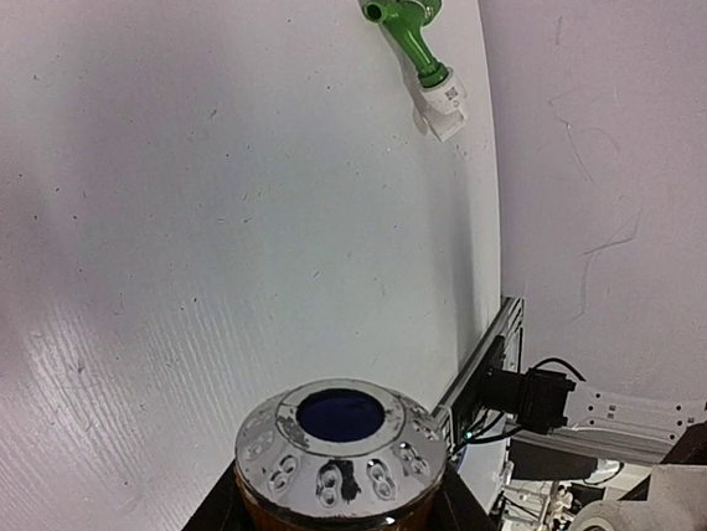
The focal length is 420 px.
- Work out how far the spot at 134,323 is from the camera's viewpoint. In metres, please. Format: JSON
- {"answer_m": 0.181}
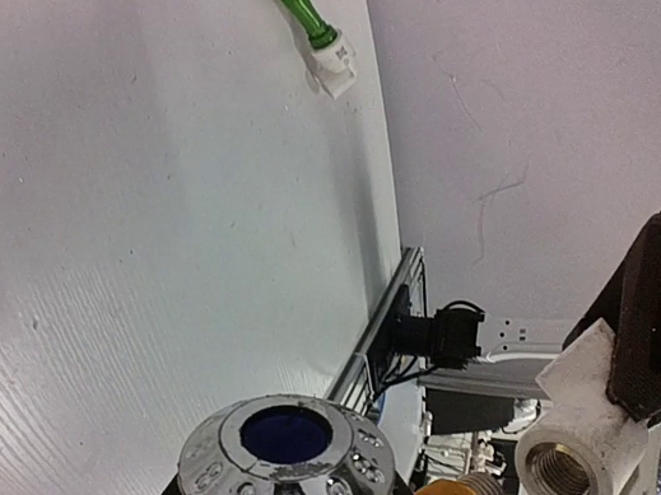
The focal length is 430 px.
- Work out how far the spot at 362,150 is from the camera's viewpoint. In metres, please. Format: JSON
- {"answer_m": 0.565}
